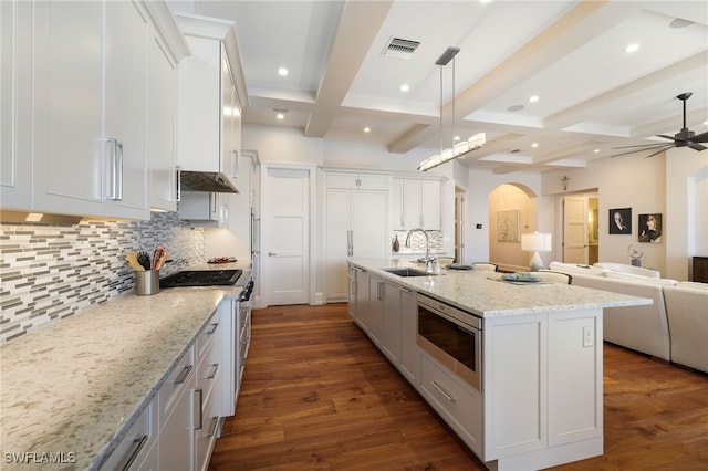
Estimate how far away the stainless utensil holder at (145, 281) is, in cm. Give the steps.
Edges: (146, 270), (146, 295)
Physical size ~ 16.2 cm
Size in pixels = 295 - 270 = 25 px
Focal length ~ 290 px
Distance = focal length * physical size / size in pixels = 290 * 16.2 / 25 = 187.9 cm
